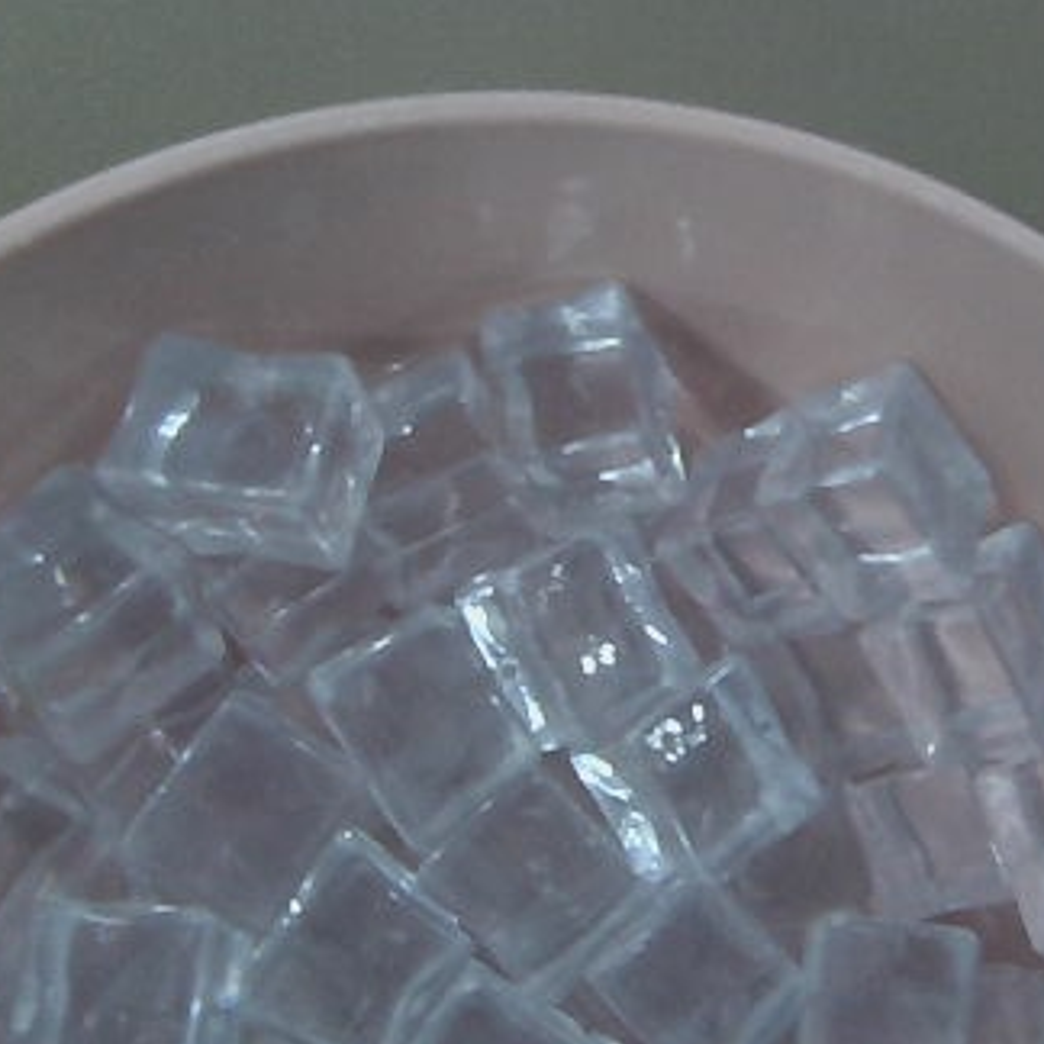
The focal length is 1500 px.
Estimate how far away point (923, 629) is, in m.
0.193
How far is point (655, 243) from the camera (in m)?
0.177
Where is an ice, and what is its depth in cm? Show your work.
Pixel: (236, 449)
Edges: (115, 434), (374, 467)
Apparent span = √((374 - 115)² + (467 - 434)²) = 261 px
Physical span ≈ 2.9 cm
Distance = focal length · physical span / apparent span = 1500 · 2.9 / 261 = 16.7 cm
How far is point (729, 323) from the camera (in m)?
0.191
